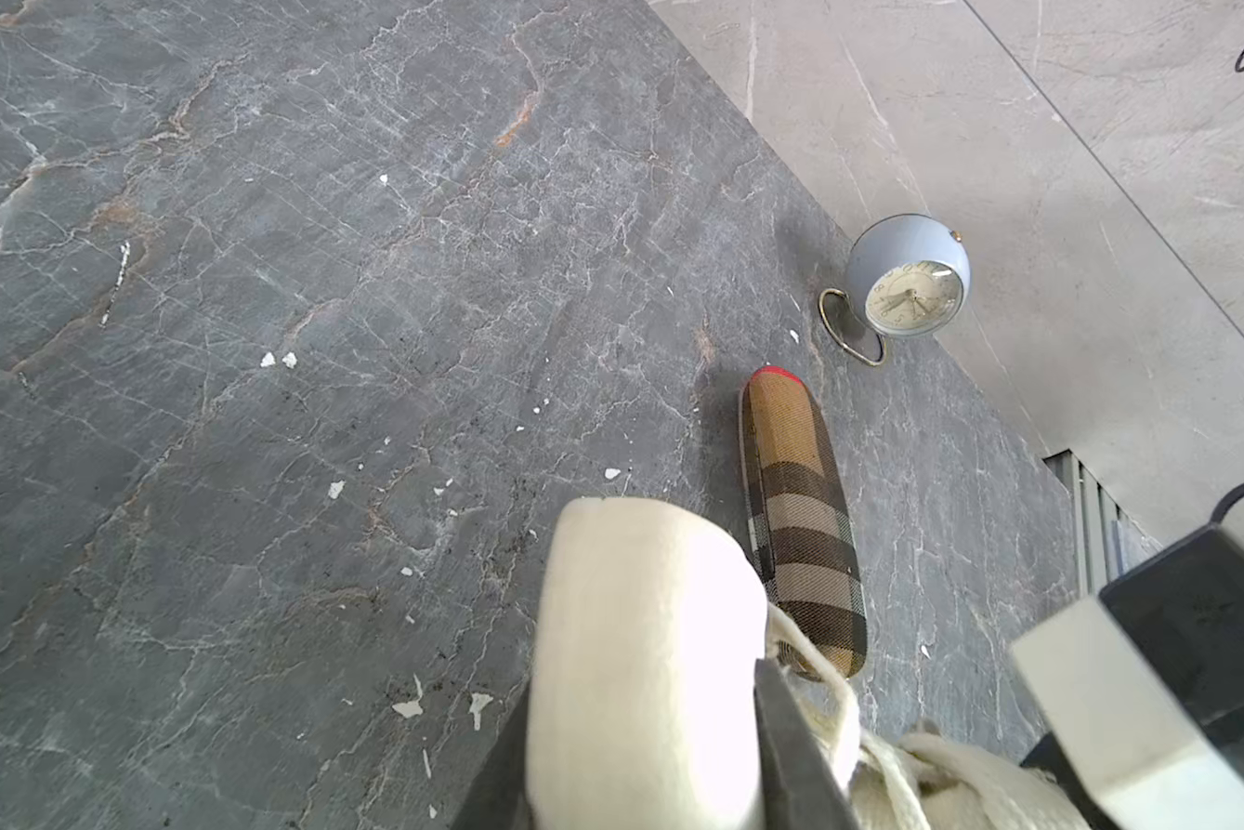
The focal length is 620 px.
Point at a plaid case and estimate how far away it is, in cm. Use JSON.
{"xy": [803, 547], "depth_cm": 30.3}
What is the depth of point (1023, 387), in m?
0.649
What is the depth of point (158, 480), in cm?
20.0
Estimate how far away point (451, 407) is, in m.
0.271
